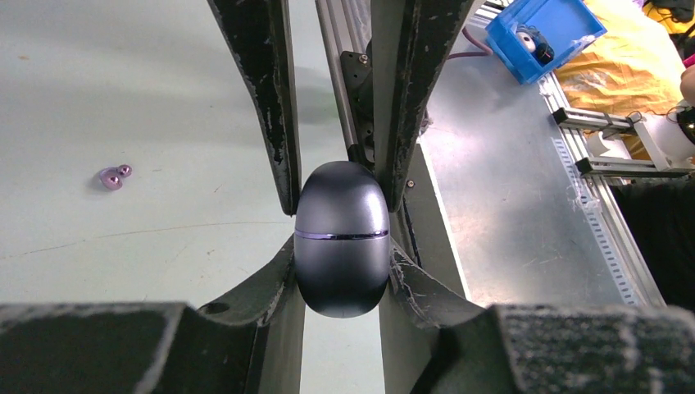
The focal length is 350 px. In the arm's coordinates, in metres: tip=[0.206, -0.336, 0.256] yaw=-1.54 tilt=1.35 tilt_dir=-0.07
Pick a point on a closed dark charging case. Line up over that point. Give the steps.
Closed dark charging case: at (340, 222)
Where the gripper would land: (346, 242)
Gap right in the image ≈ -0.020 m
Gap up in the image ≈ -0.011 m (measured parallel to the ground, though from here the point appears above the landing spot)
Image right, in the arm's axes = (cos(yaw), sin(yaw)) = (cos(-1.54), sin(-1.54)) = (0.031, -1.000)
Image up, in the arm's axes = (-sin(yaw), cos(yaw)) = (1.000, 0.031)
Move = gap right * image right + gap up * image up = -0.020 * (0.031, -1.000) + (-0.011) * (1.000, 0.031) = (-0.012, 0.020) m
New position = tip + move = (0.206, -0.336) + (-0.012, 0.020) = (0.194, -0.316) m
Distance to move = sqrt((-0.012)^2 + 0.020^2) = 0.023 m
Lined up before moving (within 0.02 m)? 0.023 >= 0.02, so no
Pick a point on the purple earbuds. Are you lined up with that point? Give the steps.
Purple earbuds: at (113, 176)
Where the gripper would land: (346, 242)
Gap right in the image ≈ -0.154 m
Gap up in the image ≈ 0.126 m
Image right, in the arm's axes = (cos(yaw), sin(yaw)) = (cos(-1.54), sin(-1.54)) = (0.031, -1.000)
Image up, in the arm's axes = (-sin(yaw), cos(yaw)) = (1.000, 0.031)
Move = gap right * image right + gap up * image up = -0.154 * (0.031, -1.000) + 0.126 * (1.000, 0.031) = (0.121, 0.158) m
New position = tip + move = (0.206, -0.336) + (0.121, 0.158) = (0.327, -0.178) m
Distance to move = sqrt(0.121^2 + 0.158^2) = 0.199 m
Lined up (within 0.02 m)? 0.199 >= 0.02, so no
